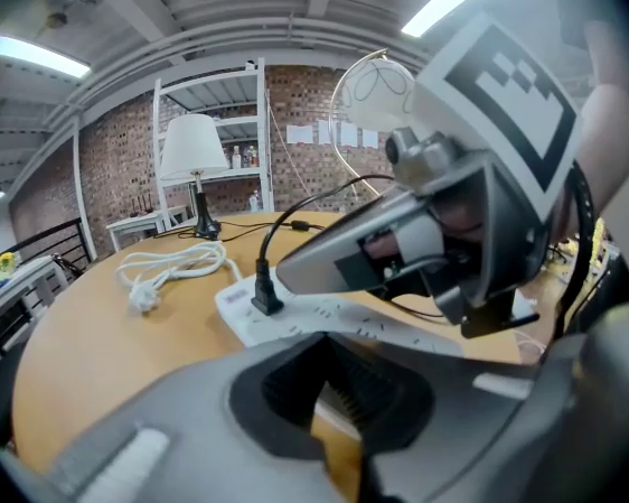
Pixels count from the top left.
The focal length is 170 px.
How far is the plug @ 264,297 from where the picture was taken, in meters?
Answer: The camera is 0.127 meters from the plug @ 264,297.
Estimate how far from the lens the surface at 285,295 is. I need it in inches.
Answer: The surface at 285,295 sits about 6.1 inches away.
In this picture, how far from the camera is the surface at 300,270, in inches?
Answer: Roughly 4.6 inches from the viewpoint.
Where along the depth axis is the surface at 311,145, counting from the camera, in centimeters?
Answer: Estimated at 164.7 centimeters.
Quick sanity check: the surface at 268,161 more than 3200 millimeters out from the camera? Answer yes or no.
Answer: no
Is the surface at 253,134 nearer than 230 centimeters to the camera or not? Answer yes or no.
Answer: yes
